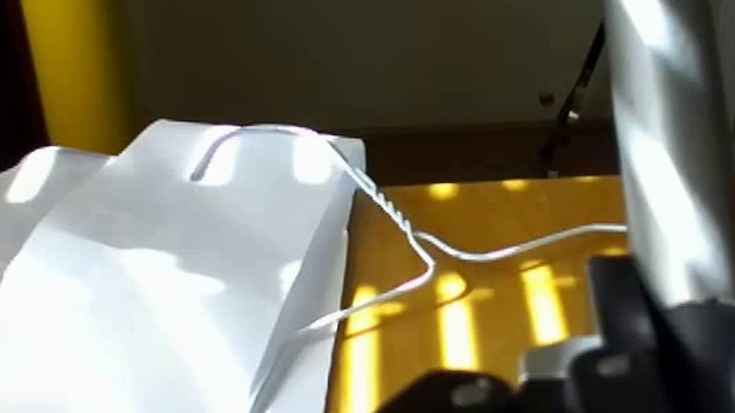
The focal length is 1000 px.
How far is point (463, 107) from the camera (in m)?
2.089
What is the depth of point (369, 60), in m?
2.008
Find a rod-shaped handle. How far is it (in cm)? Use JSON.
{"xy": [663, 43], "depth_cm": 15.7}
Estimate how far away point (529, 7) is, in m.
1.979
